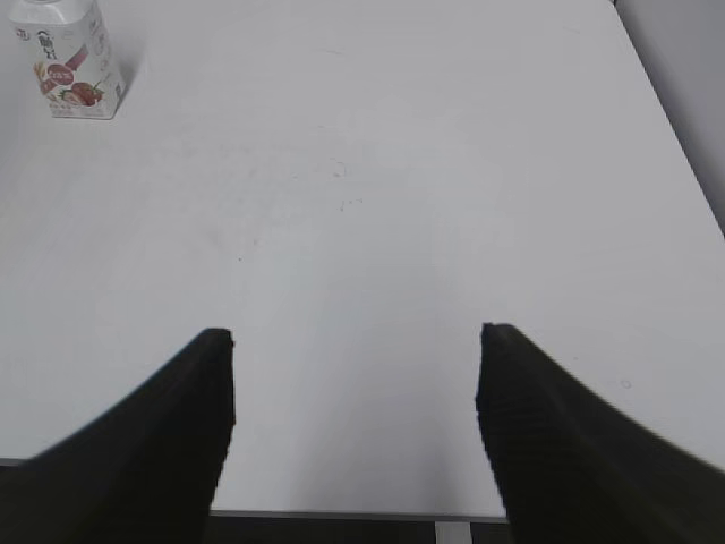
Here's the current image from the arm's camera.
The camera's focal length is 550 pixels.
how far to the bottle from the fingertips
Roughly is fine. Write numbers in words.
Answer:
forty-four centimetres
